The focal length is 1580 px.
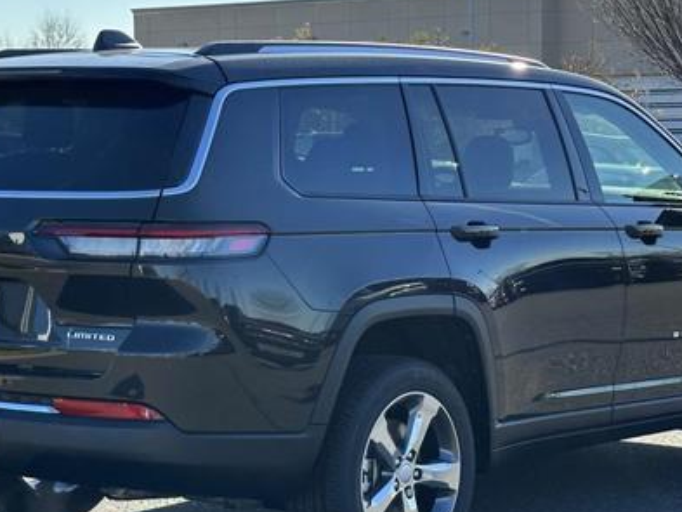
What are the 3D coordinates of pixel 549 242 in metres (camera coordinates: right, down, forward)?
(0.80, -0.05, 6.10)

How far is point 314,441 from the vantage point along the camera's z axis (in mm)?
5161

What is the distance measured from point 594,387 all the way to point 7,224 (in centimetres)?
257

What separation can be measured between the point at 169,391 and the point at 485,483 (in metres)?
2.86

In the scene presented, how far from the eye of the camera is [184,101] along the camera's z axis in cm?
514

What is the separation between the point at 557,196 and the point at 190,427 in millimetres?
2058

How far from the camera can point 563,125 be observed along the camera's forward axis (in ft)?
21.3

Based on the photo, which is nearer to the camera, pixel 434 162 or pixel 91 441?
pixel 91 441

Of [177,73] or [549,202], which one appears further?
[549,202]

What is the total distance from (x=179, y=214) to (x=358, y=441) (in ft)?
3.36

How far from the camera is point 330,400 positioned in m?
5.20

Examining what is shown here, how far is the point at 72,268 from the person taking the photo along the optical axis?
4.90 meters

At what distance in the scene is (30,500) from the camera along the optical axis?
6310 millimetres

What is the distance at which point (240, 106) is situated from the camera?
5202 millimetres

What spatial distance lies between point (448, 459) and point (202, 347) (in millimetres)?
1264

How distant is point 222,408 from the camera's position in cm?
496

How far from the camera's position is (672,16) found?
107 ft

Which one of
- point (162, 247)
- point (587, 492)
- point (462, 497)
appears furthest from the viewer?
point (587, 492)

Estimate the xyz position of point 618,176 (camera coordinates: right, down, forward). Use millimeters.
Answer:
(1170, -336, 6665)

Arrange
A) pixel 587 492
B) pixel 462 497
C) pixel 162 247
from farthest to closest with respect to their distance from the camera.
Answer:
pixel 587 492, pixel 462 497, pixel 162 247

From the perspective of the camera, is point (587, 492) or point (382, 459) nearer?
point (382, 459)

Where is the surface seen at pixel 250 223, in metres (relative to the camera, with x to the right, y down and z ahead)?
(-0.29, -0.10, 5.01)

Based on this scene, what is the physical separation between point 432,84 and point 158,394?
5.95 ft
